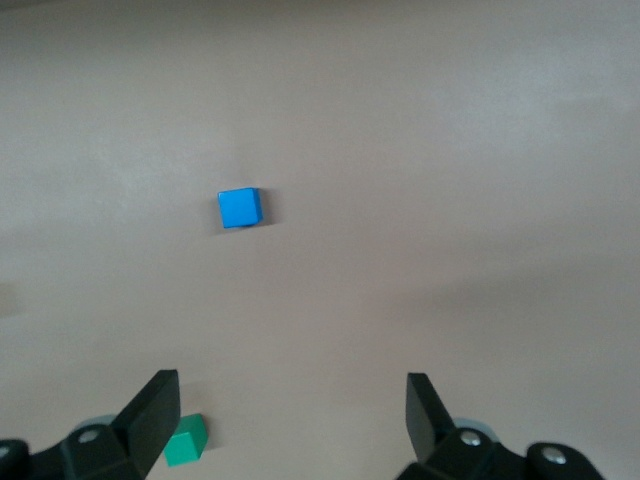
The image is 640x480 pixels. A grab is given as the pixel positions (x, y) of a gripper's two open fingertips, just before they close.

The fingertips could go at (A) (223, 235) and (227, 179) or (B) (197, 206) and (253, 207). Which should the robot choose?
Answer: A

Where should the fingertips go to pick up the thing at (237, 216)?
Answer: [[218, 210], [267, 203]]

